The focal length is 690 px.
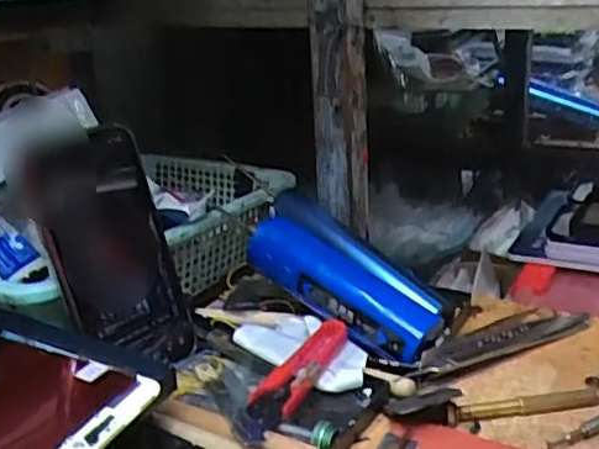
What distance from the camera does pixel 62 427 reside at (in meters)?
0.316

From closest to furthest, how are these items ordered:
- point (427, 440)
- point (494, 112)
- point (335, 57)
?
point (427, 440), point (335, 57), point (494, 112)

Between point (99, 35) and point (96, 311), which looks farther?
point (99, 35)

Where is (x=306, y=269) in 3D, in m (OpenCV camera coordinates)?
(0.005, 0.028, 0.427)

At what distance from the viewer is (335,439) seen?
339 mm

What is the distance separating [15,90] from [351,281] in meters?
0.281

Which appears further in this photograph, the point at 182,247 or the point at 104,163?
the point at 182,247

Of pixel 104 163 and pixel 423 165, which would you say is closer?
pixel 104 163

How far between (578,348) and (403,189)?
598 mm

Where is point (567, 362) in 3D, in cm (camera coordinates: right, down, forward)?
(16.3, 8.4, 41.4)

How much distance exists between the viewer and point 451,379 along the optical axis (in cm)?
40.0

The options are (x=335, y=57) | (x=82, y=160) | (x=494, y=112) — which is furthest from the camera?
(x=494, y=112)

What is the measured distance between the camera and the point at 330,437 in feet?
1.111

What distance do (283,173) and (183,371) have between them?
7.75 inches

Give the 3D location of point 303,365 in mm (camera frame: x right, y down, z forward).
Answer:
(2, 80, 389)

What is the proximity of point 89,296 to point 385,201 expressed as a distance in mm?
627

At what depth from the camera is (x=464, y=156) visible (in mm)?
990

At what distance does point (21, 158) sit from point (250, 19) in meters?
0.202

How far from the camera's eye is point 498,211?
859mm

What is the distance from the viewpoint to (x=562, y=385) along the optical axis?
15.48 inches

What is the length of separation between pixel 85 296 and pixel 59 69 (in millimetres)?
252

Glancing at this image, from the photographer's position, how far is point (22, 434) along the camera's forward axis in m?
0.313

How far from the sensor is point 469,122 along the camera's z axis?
0.935m
